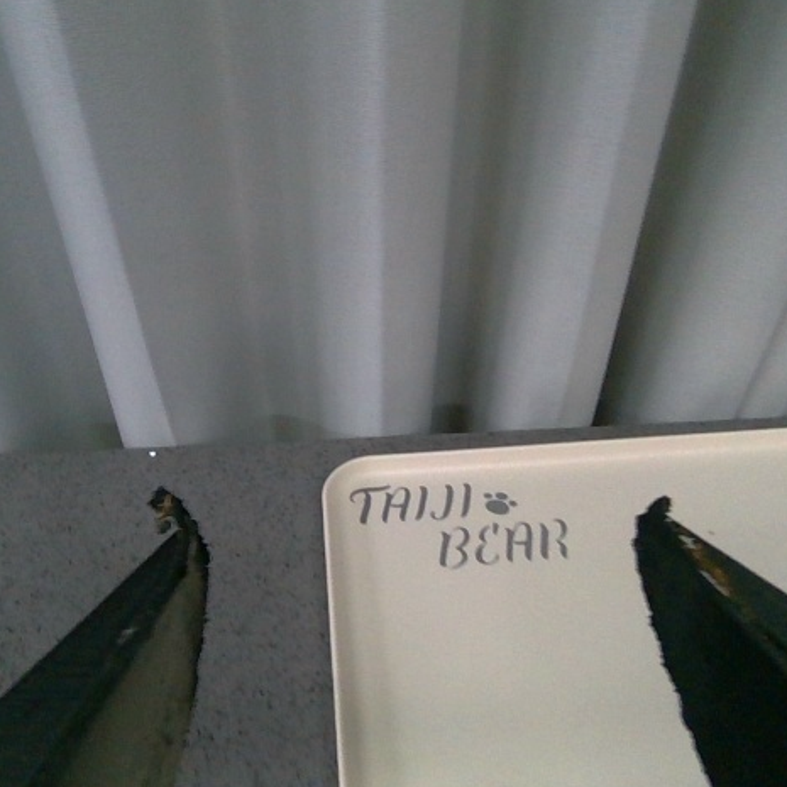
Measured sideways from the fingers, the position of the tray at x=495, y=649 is 7 cm to the right.
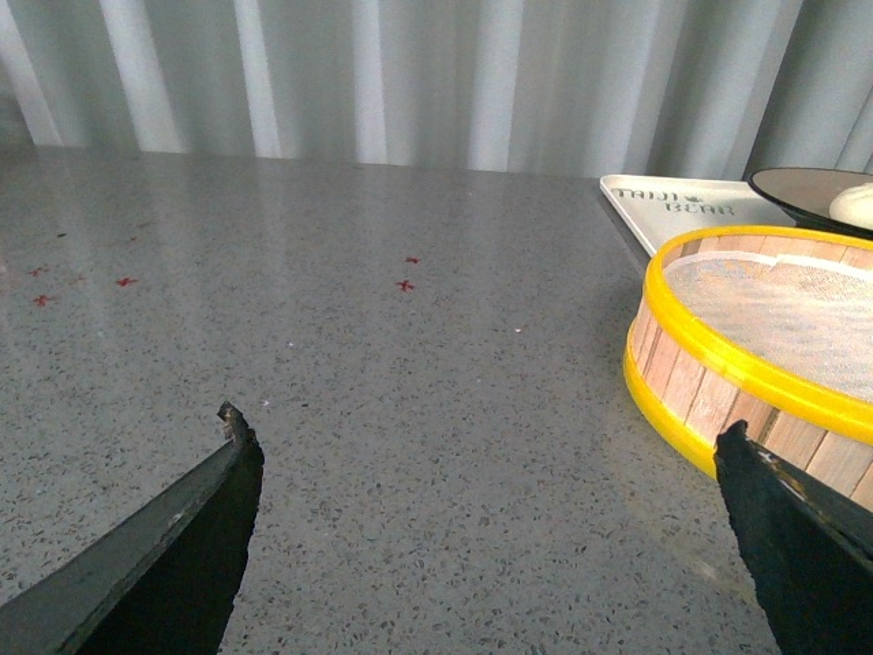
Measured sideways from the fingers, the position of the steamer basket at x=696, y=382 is 12 cm to the right.
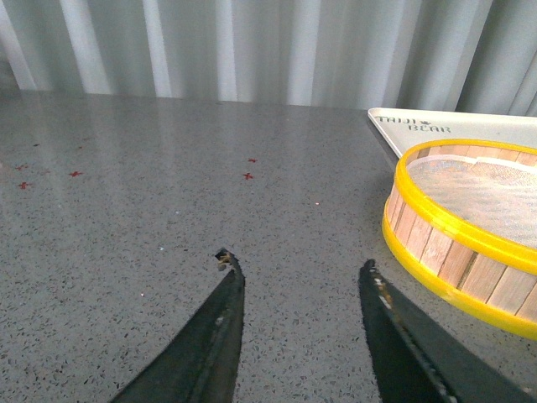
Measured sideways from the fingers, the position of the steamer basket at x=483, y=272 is 14 cm to the right.
